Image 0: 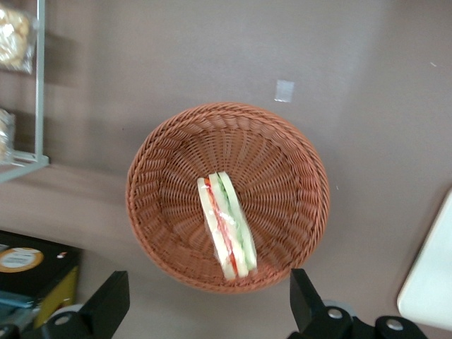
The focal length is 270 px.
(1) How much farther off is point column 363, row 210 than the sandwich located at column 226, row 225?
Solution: 81 mm
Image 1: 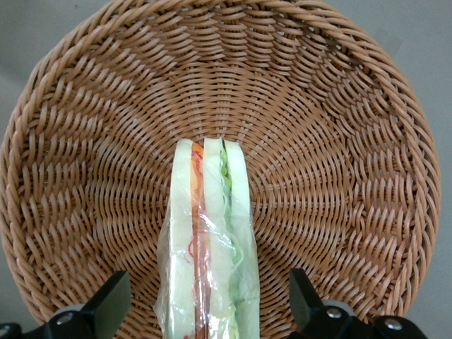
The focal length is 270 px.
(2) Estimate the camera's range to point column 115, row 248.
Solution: 226 mm
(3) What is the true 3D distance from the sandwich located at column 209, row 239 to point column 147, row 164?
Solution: 94 mm
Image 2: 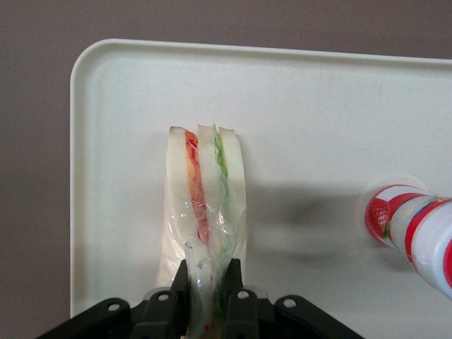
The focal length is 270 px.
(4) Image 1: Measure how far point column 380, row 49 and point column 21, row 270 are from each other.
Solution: 272 mm
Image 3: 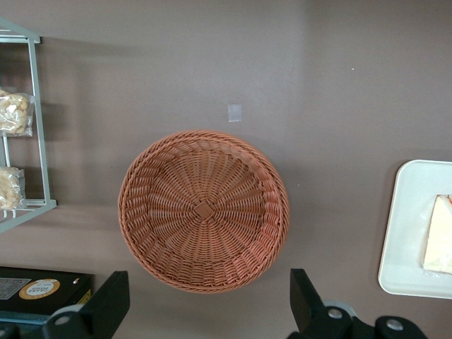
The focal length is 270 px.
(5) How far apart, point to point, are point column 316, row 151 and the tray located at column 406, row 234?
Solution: 235 mm
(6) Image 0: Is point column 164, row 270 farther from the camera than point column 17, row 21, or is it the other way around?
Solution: Point column 164, row 270
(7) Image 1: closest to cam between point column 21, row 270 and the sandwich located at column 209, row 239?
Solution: The sandwich located at column 209, row 239
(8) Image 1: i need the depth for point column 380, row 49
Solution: 169 mm
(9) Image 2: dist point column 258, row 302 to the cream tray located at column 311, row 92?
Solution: 157 mm
